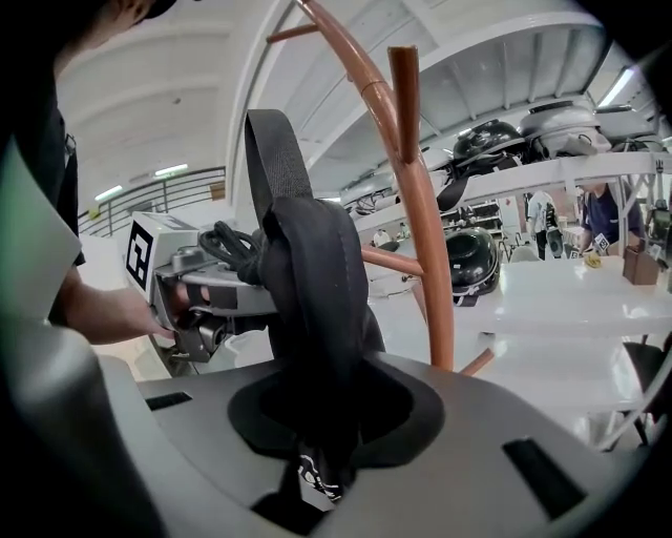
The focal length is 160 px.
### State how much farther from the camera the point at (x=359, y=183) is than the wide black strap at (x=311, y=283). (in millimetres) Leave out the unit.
767

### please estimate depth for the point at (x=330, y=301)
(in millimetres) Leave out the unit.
82

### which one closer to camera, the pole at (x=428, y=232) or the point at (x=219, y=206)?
pole at (x=428, y=232)

